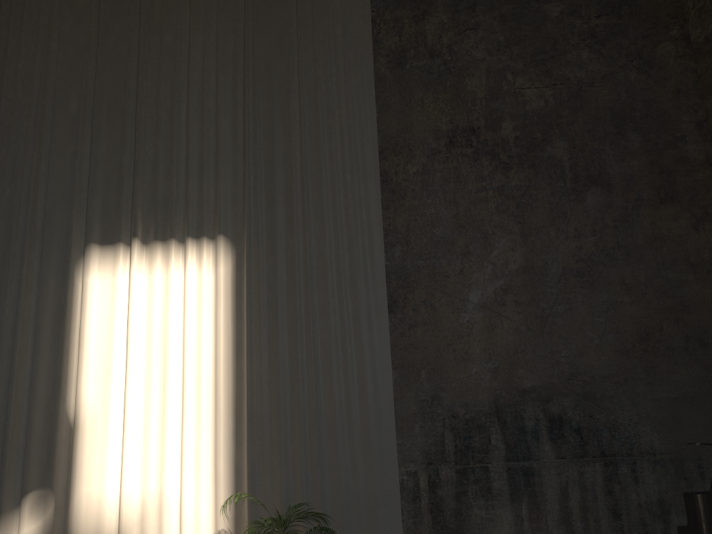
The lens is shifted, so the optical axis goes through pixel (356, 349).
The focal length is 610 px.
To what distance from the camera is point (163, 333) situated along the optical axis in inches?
277

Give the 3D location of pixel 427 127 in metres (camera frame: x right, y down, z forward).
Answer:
(0.88, -2.75, 7.58)

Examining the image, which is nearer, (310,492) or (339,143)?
(310,492)

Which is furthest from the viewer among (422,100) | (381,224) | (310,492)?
(422,100)

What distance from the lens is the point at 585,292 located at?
6.95m

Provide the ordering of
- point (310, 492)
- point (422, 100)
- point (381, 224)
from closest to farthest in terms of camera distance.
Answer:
point (310, 492), point (381, 224), point (422, 100)

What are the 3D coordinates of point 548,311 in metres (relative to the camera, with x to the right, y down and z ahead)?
(2.19, -0.44, 6.93)

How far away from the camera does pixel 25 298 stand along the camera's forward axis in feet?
23.8

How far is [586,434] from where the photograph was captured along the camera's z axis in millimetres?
6593

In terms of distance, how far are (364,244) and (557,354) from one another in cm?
252

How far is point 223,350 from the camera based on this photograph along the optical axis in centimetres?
691

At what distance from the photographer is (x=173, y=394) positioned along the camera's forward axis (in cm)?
688

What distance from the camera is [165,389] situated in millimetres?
6874

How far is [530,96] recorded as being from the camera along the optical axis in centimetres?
757

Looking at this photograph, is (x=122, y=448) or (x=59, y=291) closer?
(x=122, y=448)

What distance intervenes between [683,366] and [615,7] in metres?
4.68

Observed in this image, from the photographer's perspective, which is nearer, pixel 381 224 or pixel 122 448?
pixel 122 448

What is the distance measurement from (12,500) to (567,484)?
6.06 metres

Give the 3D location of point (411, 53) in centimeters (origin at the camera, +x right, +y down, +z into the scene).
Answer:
(72, -379, 784)

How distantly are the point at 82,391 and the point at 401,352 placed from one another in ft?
11.9

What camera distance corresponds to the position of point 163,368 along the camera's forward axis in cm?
695

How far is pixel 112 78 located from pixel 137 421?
4491 millimetres

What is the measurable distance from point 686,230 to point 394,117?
12.2 feet
